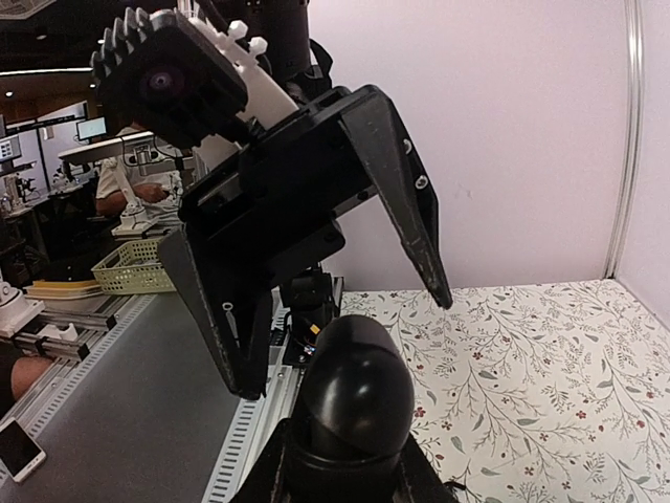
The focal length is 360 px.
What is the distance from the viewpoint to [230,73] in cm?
11.0

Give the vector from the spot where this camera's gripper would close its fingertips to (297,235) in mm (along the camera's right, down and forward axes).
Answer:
(-20, -60, 82)

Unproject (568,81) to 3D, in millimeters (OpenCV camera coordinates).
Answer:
(512, -371, 610)

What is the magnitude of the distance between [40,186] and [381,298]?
4.08 meters

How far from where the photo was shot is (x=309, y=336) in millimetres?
612

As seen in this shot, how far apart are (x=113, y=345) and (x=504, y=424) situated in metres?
0.73

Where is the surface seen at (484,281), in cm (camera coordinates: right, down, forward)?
(36.1, 7.7, 82.0)

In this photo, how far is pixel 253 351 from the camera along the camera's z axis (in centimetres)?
14.3

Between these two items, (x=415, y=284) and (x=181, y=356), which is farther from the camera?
(x=415, y=284)

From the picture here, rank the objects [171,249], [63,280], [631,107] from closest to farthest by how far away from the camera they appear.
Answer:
[171,249], [631,107], [63,280]

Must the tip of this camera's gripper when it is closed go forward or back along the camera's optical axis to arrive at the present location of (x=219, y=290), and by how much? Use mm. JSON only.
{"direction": "forward", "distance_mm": 54}

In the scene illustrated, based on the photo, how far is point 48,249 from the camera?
276.1 centimetres

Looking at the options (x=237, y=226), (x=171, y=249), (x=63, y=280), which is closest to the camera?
(x=171, y=249)

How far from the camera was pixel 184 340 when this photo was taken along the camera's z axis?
2.132 ft

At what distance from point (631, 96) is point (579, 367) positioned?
2.091 feet

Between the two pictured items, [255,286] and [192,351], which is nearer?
[255,286]

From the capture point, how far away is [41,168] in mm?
2946

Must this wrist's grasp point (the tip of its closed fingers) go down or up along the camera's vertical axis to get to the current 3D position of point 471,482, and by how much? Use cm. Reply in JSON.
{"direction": "down", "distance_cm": 22.6}

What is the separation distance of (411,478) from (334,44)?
28.98 inches

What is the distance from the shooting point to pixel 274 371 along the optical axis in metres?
0.56

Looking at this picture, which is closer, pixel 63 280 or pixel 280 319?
pixel 280 319

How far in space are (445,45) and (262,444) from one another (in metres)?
0.77

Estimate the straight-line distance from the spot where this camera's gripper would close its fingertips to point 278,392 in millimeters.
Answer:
464

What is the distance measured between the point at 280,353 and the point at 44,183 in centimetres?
405.7

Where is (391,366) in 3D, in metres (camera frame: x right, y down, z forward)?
(0.010, 0.022, 0.064)

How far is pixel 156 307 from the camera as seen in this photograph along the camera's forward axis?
30.34 inches

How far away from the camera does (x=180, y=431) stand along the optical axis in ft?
1.44
